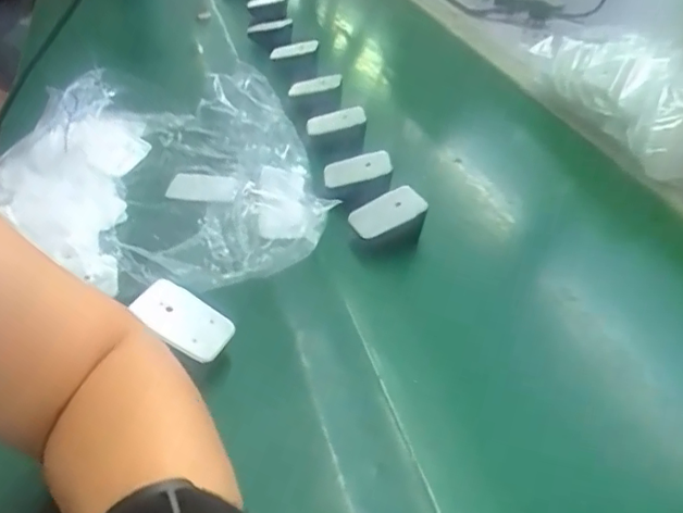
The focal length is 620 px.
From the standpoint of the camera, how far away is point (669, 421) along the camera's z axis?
697 millimetres

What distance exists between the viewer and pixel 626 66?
68.4cm

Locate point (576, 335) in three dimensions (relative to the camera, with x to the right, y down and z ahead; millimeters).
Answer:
(274, 92, 727)

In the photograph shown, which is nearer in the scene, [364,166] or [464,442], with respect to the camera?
[364,166]

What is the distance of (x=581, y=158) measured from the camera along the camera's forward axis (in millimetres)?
675

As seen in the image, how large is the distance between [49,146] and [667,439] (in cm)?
71.6

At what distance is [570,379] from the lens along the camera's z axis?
0.759 meters

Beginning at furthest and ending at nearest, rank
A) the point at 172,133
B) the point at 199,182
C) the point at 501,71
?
the point at 501,71 > the point at 172,133 > the point at 199,182

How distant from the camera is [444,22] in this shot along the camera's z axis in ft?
3.409

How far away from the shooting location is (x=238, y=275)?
1.615 ft

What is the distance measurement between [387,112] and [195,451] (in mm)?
779

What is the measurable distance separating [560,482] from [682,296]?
12.53 inches

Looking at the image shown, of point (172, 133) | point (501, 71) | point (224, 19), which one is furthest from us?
point (224, 19)

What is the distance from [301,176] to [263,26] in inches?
14.34

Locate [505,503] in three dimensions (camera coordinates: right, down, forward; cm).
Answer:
(21.6, 32.7, 82.4)

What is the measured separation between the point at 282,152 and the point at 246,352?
23.0 centimetres

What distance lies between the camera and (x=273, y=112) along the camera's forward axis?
1.971ft

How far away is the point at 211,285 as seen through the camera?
1.627 ft

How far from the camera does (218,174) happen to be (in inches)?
24.40

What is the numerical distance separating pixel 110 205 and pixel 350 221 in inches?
8.24

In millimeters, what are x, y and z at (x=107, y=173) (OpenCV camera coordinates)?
(-221, -78, 588)

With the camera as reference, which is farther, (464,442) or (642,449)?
(464,442)
